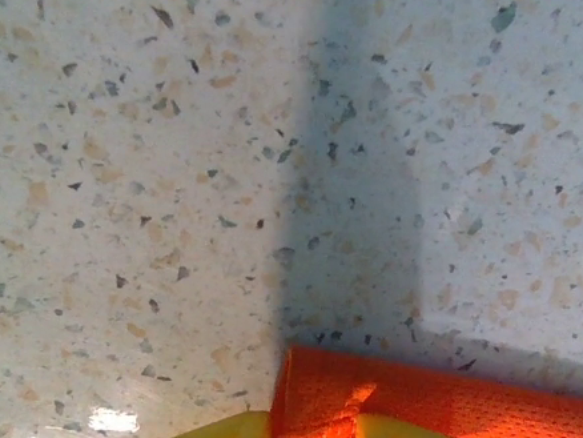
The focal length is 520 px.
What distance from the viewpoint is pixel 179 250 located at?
0.085 m

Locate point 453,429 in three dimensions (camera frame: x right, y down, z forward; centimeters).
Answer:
(2.9, 3.7, 8.8)

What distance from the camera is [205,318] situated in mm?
88

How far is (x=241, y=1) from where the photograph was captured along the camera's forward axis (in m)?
0.078

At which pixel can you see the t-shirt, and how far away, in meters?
(573, 432), 0.090 meters

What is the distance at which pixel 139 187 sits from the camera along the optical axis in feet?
0.271

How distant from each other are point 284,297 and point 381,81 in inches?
1.51

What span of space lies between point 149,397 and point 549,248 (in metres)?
0.075

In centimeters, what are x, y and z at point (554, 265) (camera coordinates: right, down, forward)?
(4.6, 0.8, 8.9)

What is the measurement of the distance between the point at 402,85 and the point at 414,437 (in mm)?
54

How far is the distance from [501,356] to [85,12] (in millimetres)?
89

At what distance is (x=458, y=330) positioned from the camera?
0.091m

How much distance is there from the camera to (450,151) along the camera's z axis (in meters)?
0.084

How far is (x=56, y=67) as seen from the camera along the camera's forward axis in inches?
3.08

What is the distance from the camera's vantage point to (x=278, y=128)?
0.082 m
